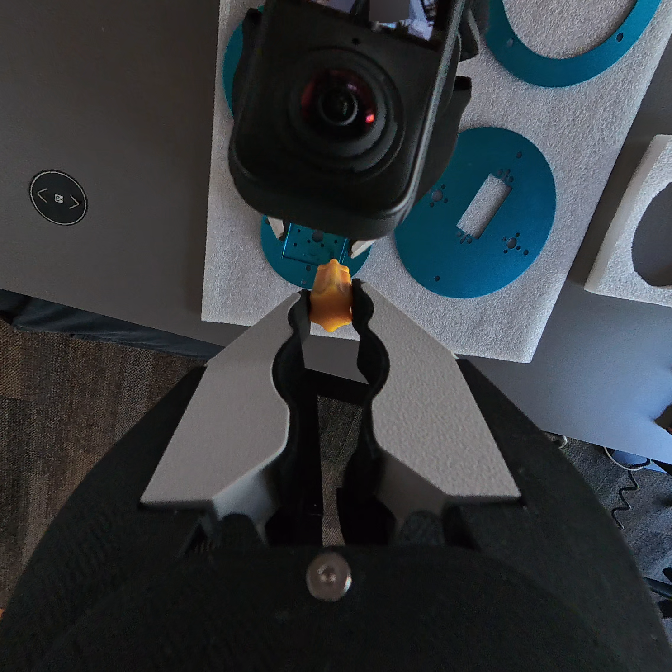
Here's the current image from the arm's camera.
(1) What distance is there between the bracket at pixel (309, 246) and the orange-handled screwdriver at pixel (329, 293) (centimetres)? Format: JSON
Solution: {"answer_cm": 14.3}
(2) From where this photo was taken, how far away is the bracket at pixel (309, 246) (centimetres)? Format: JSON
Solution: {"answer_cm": 26.1}
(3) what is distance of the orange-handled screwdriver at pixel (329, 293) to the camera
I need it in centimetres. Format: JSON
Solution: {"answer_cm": 12.8}
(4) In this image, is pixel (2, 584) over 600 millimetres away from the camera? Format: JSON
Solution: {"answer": true}
